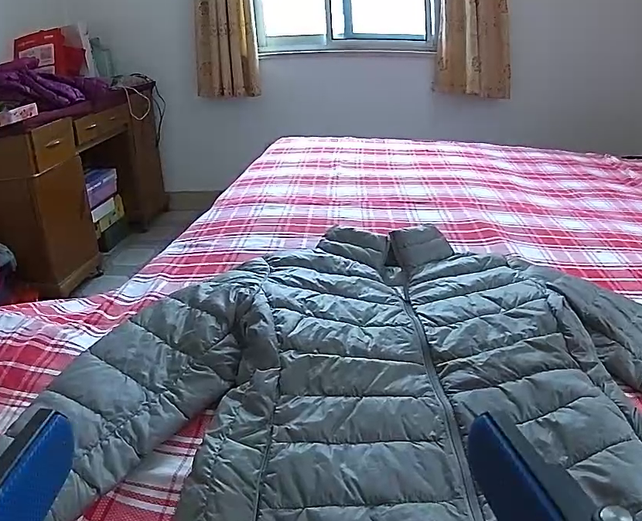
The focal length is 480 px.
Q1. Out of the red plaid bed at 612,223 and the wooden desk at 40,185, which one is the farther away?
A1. wooden desk

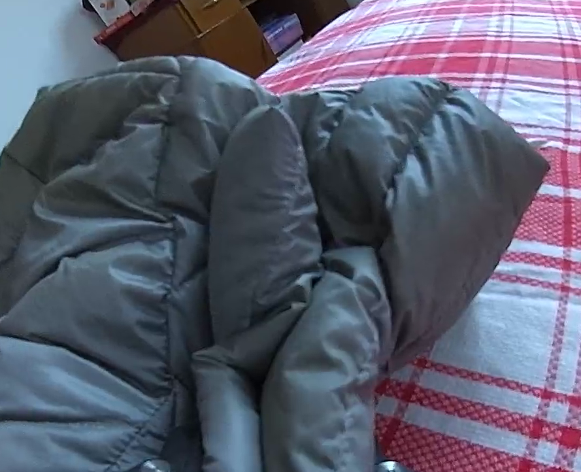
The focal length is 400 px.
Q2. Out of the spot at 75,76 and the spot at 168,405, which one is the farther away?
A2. spot at 75,76

